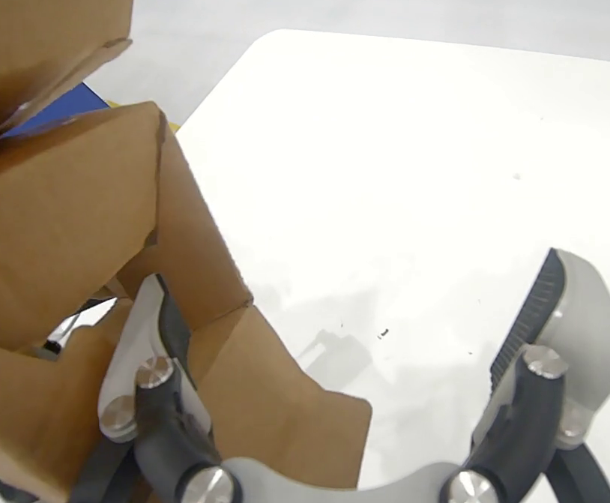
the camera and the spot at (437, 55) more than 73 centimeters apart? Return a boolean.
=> false
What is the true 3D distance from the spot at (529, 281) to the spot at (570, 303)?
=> about 26.7 centimeters
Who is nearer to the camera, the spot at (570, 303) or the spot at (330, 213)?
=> the spot at (570, 303)
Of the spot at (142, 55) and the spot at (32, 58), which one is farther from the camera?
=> the spot at (142, 55)
